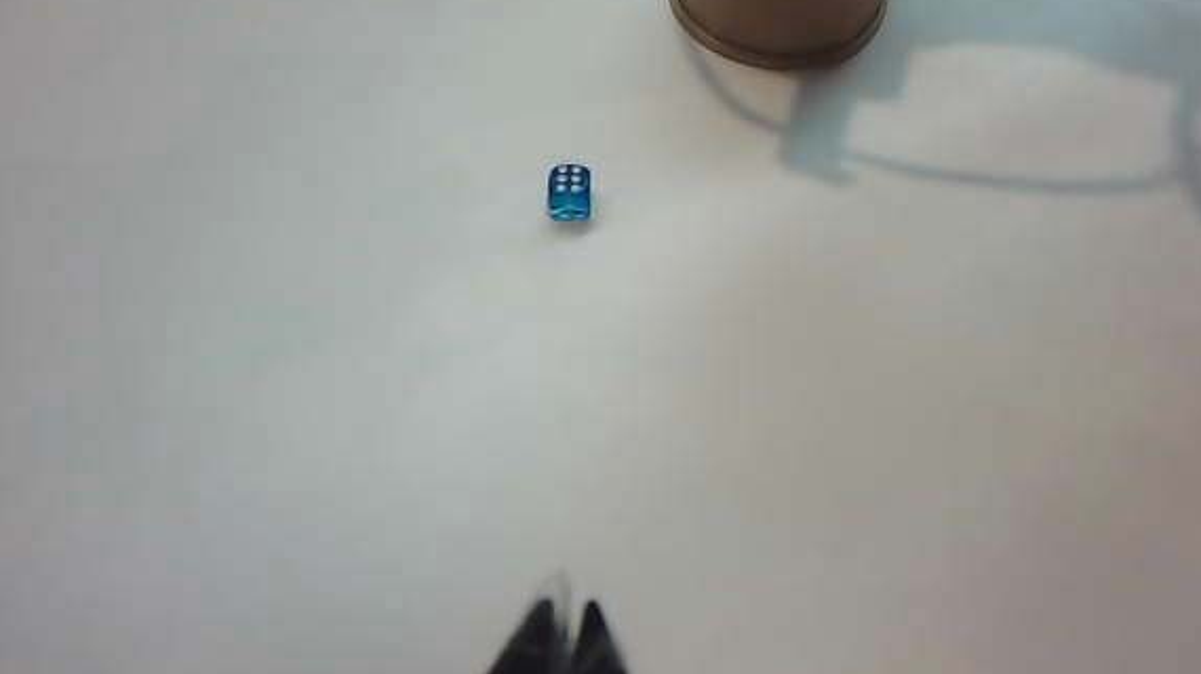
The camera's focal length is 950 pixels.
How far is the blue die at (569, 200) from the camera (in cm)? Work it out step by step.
Real span ≈ 1.5 cm
Edges: (569, 165), (569, 220)
Apparent span = 220 − 165 = 55 px
Distance = focal length × real span / apparent span = 950 × 1.5 / 55 = 25.9 cm
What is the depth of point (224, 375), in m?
0.24
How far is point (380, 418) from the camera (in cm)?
23.4
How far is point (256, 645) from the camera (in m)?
0.20
